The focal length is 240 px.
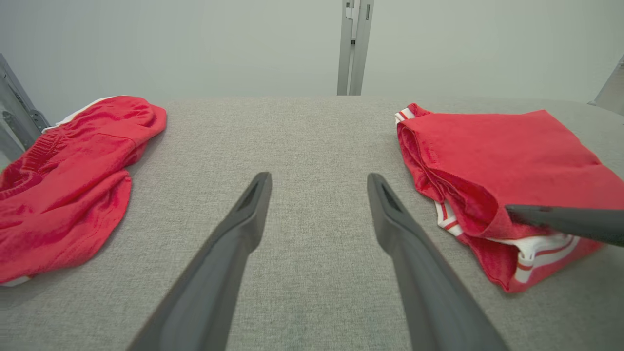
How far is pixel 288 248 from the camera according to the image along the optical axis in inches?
7.66

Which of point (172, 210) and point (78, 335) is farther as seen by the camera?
point (172, 210)

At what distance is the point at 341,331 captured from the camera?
156mm

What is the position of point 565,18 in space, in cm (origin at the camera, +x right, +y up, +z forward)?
(77.1, 45.5, 67.1)

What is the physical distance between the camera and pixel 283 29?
66.1cm

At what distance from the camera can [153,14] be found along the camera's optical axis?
24.28 inches

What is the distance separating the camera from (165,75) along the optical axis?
71.3 cm

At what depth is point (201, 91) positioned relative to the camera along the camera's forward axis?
2.454 feet

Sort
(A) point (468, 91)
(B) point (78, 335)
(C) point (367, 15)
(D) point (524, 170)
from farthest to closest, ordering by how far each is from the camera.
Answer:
1. (A) point (468, 91)
2. (C) point (367, 15)
3. (D) point (524, 170)
4. (B) point (78, 335)

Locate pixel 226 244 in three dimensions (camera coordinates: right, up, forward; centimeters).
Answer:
(-2.5, -2.2, 7.0)

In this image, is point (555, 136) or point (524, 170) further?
point (555, 136)

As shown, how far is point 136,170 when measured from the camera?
26.7cm

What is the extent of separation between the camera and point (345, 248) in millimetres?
195

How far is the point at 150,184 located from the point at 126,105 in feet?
0.618

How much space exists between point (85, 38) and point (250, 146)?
0.730 metres

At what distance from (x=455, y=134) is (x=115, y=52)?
0.876m

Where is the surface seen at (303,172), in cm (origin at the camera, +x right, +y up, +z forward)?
(-0.8, -0.5, 26.0)

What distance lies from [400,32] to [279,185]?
65.7 centimetres

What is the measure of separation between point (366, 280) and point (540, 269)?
0.130 meters

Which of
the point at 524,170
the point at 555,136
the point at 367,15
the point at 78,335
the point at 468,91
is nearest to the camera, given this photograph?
the point at 78,335

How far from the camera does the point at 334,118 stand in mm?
360

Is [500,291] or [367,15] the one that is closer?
[500,291]

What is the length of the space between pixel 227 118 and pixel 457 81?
0.761m
